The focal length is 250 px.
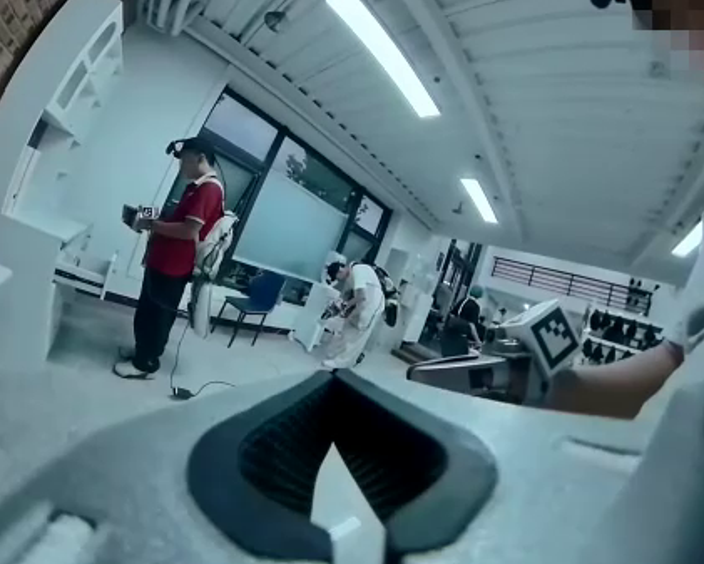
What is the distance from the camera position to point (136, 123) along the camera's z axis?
1.499 m

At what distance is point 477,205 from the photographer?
2.965 meters

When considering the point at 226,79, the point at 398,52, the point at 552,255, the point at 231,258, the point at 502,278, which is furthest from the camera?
the point at 502,278

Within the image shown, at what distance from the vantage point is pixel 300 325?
3444 mm

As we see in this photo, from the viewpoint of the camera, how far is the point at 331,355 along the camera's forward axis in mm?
2975

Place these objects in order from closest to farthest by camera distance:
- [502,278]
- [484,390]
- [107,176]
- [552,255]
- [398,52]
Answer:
1. [484,390]
2. [398,52]
3. [107,176]
4. [552,255]
5. [502,278]

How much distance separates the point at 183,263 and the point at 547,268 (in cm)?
528.6

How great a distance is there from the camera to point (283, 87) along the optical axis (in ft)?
7.332

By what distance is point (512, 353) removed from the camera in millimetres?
251

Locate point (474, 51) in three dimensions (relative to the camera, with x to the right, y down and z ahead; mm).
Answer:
(910, -1597, 1269)

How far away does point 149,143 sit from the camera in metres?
1.654

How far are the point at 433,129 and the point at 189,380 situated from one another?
3226 mm

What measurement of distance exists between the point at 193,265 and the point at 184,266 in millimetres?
58

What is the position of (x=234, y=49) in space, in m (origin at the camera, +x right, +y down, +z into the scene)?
(-1.150, -2.311, 1.736)

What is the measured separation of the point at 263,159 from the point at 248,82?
0.935 m

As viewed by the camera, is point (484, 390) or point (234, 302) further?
point (234, 302)

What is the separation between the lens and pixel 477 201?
2.882m

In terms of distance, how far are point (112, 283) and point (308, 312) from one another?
2344 mm

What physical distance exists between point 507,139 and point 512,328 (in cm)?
265.6

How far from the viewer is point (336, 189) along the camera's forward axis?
368.4cm

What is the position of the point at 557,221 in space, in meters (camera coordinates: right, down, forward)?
(2.985, -0.785, 3.050)

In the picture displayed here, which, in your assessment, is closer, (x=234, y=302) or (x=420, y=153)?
(x=234, y=302)

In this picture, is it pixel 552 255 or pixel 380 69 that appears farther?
pixel 552 255
